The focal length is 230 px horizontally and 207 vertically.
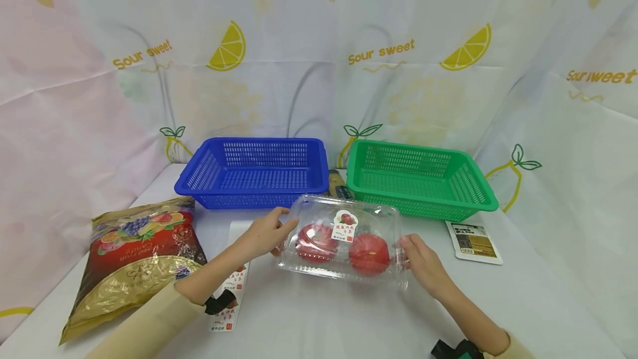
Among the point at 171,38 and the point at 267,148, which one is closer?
the point at 171,38

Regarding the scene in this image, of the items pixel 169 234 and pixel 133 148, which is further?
pixel 133 148

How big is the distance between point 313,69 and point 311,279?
0.535 m

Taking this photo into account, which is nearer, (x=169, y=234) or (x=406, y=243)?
(x=406, y=243)

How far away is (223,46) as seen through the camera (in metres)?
0.532

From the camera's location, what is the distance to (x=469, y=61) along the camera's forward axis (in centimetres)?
56.9

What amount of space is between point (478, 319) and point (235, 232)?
439 mm

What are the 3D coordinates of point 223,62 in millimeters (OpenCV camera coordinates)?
(-240, -310, 558)

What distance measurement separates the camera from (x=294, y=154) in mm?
711

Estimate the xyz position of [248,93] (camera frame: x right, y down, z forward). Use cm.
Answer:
(-20.4, -25.3, 62.3)

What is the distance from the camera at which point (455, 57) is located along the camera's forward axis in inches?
22.36

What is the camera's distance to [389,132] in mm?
691

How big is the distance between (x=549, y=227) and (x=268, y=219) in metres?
0.566

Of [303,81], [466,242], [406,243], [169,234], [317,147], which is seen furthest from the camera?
[317,147]

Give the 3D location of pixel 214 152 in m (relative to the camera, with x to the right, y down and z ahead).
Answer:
(-0.321, -0.086, 0.679)

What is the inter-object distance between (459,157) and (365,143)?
265mm

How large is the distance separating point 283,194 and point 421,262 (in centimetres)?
39.0

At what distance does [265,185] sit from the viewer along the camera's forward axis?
0.662m

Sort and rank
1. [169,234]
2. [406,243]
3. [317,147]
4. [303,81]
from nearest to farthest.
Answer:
[406,243] < [169,234] < [303,81] < [317,147]

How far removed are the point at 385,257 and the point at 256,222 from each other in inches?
8.81

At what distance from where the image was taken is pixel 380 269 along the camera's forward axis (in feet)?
1.298

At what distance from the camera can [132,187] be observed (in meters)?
0.592

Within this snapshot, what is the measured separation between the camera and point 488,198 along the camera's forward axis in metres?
0.525
